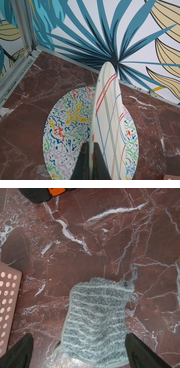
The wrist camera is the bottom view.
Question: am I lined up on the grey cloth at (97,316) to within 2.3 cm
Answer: No

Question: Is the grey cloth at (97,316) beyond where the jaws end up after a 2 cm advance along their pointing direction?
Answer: Yes

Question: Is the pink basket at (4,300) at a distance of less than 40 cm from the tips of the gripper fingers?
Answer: Yes

